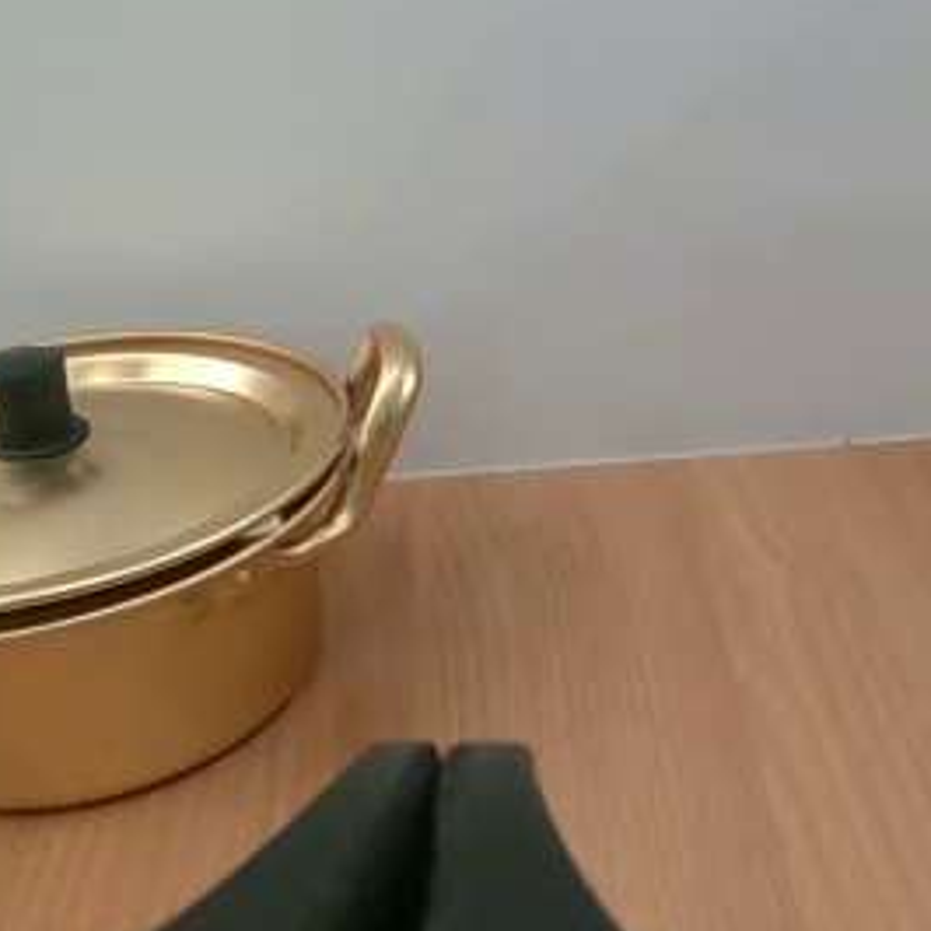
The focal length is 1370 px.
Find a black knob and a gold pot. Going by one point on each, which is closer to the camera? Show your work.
Black knob: pixel (29, 397), depth ≈ 35.9 cm
Gold pot: pixel (36, 554), depth ≈ 32.3 cm
Comparison: 32.3 < 35.9
Closer: gold pot
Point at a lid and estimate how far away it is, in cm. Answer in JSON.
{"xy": [15, 477], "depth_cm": 35.8}
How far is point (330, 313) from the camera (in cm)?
48.1
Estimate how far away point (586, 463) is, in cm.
50.5
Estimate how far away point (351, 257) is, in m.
0.472
